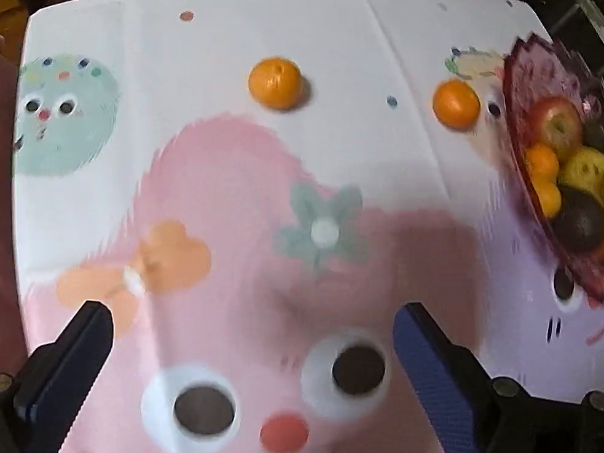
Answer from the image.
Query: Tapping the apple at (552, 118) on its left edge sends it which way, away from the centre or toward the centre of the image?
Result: away from the centre
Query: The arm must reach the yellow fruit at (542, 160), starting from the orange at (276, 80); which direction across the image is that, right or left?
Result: right
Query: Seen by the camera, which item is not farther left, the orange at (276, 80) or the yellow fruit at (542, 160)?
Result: the yellow fruit
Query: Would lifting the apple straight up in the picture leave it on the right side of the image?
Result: yes
